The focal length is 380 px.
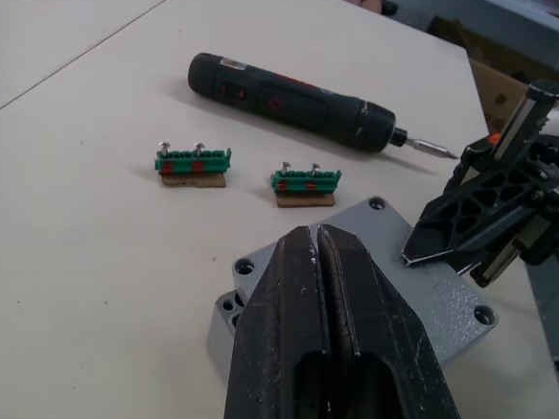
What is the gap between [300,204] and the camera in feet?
0.849

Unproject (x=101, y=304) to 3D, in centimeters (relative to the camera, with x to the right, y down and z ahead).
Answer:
(-8.6, 4.6, 18.1)

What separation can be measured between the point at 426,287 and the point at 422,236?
2.2cm

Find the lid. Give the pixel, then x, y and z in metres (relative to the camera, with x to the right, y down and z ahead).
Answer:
[379, 230], at (0.041, 0.009, 0.154)

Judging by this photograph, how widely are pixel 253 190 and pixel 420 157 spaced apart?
0.566 feet

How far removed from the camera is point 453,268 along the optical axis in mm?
155

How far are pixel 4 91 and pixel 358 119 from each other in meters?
0.257

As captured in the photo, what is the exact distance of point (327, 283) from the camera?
2.93 inches

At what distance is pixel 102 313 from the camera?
0.178 meters

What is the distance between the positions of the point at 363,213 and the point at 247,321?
0.341ft

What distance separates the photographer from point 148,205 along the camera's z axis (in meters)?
0.227

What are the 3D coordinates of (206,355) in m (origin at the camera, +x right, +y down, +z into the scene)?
(-0.034, 0.069, 0.178)

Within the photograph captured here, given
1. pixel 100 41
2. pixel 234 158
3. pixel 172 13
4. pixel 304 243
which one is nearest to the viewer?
pixel 304 243

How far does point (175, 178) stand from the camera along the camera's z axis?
0.242 metres

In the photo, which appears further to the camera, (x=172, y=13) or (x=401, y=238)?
(x=172, y=13)

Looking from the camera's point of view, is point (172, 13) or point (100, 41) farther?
point (172, 13)

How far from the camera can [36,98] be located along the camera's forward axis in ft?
0.862

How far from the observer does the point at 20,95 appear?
26.2 cm
